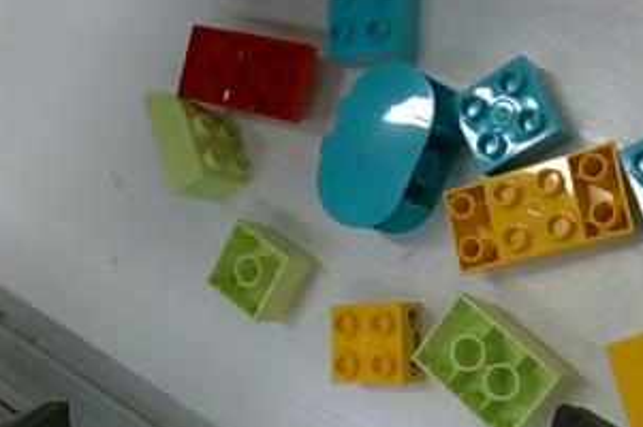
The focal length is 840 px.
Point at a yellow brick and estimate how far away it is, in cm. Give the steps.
Location: (377, 336)
Opposite edges: (332, 343), (419, 343)
Apparent size = 419 − 332 = 87 px
Real size ≈ 3.5 cm
Depth = focal length × real size ÷ apparent size = 840 × 3.5 ÷ 87 = 33.8 cm
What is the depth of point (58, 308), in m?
0.435
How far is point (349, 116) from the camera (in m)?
0.313
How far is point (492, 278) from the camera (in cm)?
31.8
